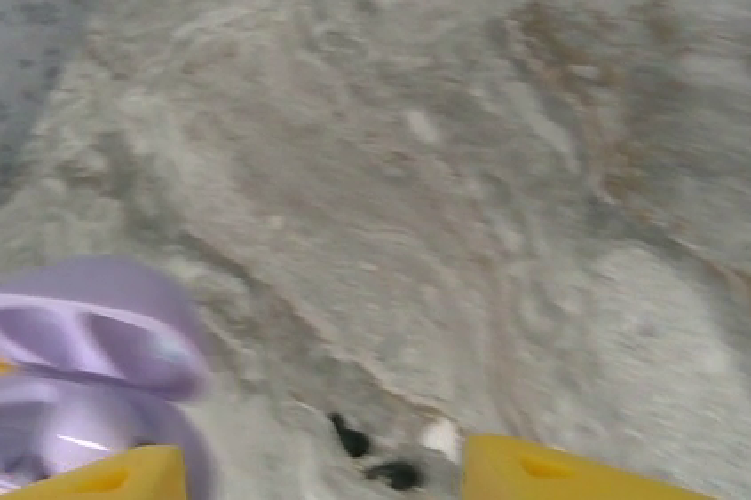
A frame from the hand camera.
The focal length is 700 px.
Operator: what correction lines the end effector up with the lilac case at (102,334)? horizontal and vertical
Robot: left 3.6 cm, up 0.5 cm
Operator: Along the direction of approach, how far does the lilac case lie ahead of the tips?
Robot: approximately 2.5 cm
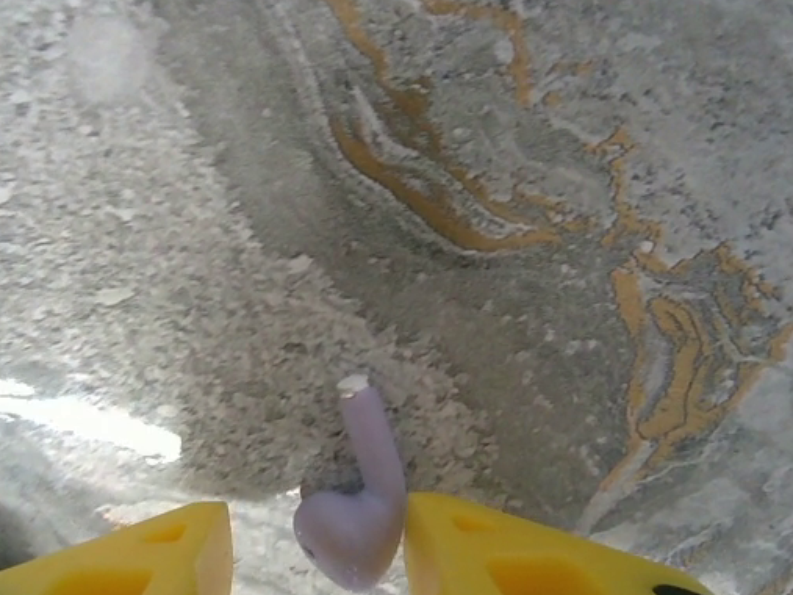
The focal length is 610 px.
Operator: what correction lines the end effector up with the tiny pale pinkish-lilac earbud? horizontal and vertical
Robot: right 0.5 cm, down 0.0 cm
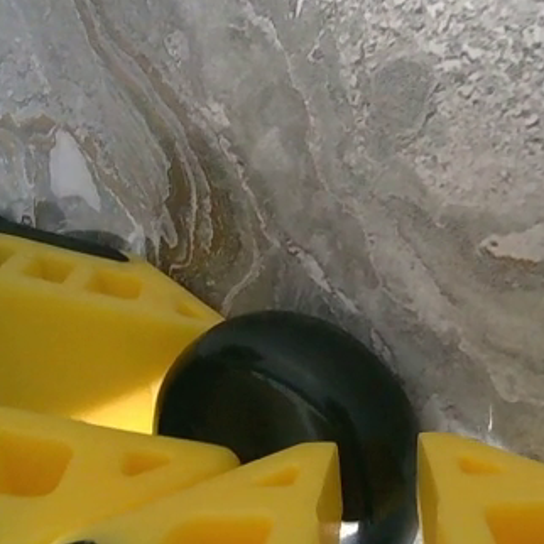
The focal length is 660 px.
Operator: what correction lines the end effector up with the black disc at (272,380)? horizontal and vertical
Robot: left 1.5 cm, up 0.8 cm
